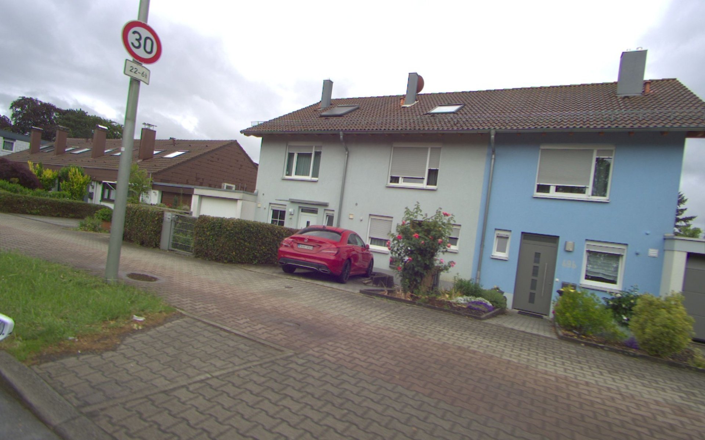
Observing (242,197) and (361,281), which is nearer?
(361,281)

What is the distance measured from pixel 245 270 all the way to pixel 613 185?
10415 mm

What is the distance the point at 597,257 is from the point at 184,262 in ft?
37.5

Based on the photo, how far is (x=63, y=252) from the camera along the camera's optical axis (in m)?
8.01

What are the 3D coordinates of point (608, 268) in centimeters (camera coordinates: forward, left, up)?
(1060, -746, -108)

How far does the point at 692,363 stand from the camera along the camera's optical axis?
547 centimetres

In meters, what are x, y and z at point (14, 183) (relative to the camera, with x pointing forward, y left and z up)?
(20.20, 18.90, 2.52)

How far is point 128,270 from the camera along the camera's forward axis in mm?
6994

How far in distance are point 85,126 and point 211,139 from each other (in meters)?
64.7

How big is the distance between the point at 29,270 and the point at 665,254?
13991 millimetres

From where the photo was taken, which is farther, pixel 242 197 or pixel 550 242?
pixel 242 197

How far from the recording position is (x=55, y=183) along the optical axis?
2579 cm

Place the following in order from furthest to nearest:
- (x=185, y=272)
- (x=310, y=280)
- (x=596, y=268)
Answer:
(x=596, y=268), (x=310, y=280), (x=185, y=272)

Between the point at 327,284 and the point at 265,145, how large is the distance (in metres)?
10.7

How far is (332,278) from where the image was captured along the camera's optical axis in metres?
10.3

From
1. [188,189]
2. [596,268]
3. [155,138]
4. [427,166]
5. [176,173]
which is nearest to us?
[596,268]

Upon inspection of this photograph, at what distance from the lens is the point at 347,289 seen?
7767 millimetres

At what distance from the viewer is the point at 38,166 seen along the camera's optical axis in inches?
995

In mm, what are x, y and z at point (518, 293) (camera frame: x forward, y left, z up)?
(11527, -5235, -1966)

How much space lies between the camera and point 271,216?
16.6m

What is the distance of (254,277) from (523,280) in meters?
8.40

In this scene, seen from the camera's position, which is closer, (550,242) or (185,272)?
(185,272)

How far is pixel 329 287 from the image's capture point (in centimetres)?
781
